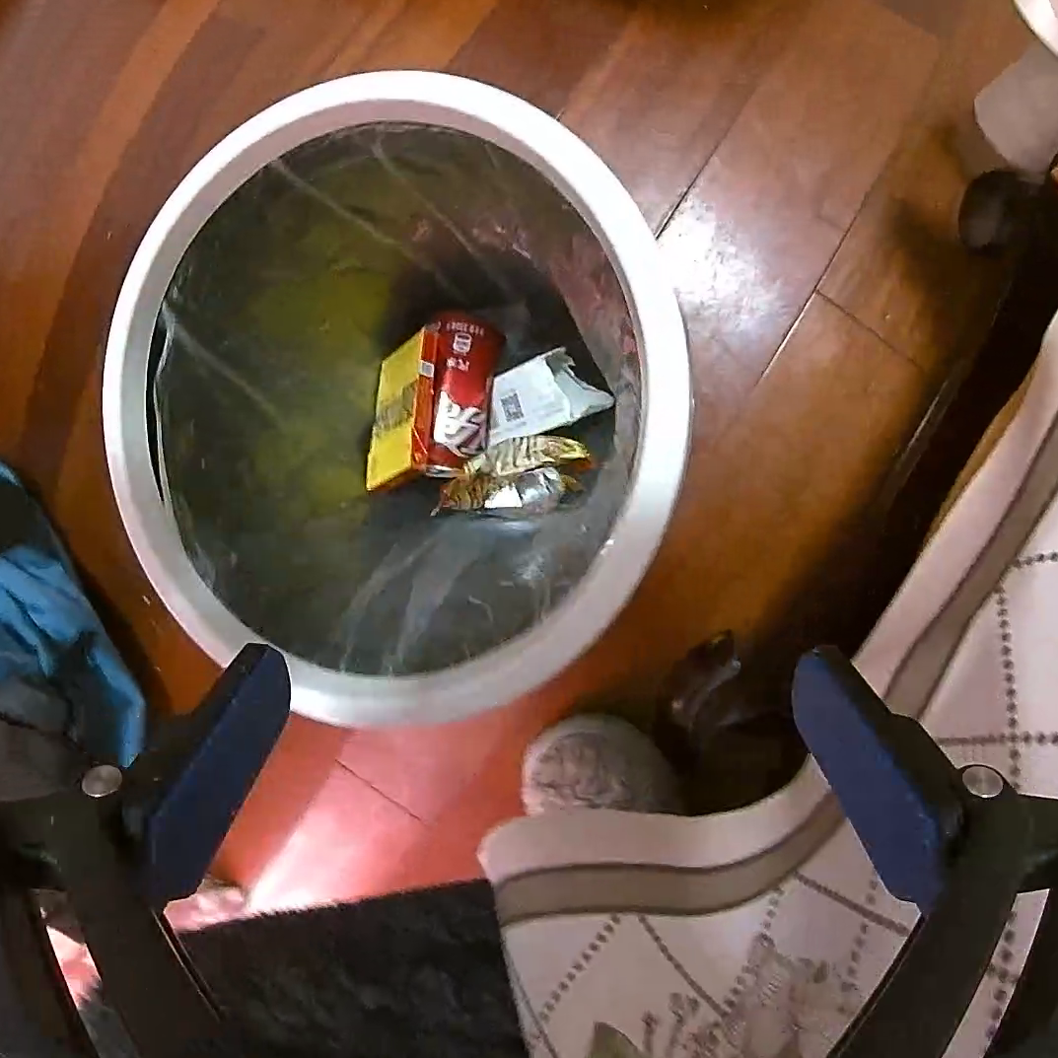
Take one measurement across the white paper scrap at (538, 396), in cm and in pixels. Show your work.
True span ≈ 4.5 cm
Endpoints: (524, 362), (553, 429)
Apparent span = √((553 - 524)² + (429 - 362)²) = 73 px
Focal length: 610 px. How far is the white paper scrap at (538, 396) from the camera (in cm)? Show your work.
Distance from the camera = focal length · true span / apparent span = 610 · 4.5 / 73 = 37.6 cm
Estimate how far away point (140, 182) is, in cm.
50.5
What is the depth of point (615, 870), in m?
0.20
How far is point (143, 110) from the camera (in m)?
0.50
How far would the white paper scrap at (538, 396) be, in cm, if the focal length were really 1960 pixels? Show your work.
Distance from the camera = focal length · true span / apparent span = 1960 · 4.5 / 73 = 120.8 cm
